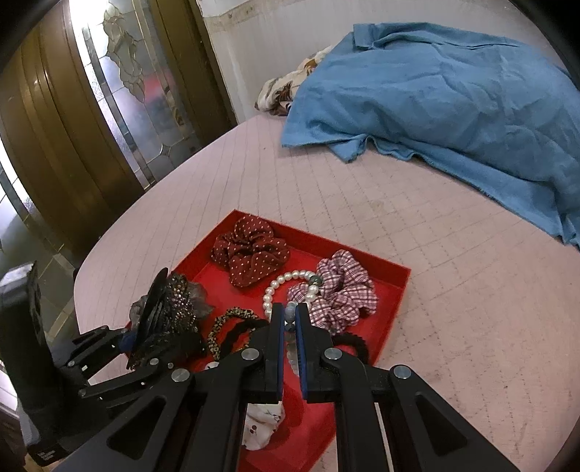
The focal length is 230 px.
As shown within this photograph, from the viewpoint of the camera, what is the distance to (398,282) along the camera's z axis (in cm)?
21.2

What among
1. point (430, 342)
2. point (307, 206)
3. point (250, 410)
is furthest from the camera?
point (307, 206)

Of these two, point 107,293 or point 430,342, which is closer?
point 430,342

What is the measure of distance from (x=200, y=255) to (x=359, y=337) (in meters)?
0.209

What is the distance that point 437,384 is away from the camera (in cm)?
13.9

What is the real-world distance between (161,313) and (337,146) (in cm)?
42.1

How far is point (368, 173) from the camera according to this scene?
0.378 m

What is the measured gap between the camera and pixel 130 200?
0.756 m

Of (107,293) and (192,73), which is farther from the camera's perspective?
(192,73)

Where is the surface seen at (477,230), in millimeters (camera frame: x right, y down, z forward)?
(278, -14, 247)

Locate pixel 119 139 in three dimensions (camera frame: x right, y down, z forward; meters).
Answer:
(-0.665, -0.396, 0.631)

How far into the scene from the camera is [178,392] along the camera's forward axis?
1.99 inches

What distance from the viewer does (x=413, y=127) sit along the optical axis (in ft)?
1.185

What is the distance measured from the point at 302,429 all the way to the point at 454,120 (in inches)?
20.12

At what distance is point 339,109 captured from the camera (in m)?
0.439

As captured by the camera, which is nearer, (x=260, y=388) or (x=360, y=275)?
(x=260, y=388)

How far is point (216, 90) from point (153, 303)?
1.097 m

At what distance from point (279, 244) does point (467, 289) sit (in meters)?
0.229

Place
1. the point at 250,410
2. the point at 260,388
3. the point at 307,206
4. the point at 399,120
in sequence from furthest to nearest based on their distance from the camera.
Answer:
the point at 399,120, the point at 307,206, the point at 250,410, the point at 260,388

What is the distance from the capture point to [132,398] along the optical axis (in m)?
0.079

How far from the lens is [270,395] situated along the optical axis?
63 millimetres

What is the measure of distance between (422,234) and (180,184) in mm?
519

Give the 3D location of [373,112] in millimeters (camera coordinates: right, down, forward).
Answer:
(175, -260, 396)
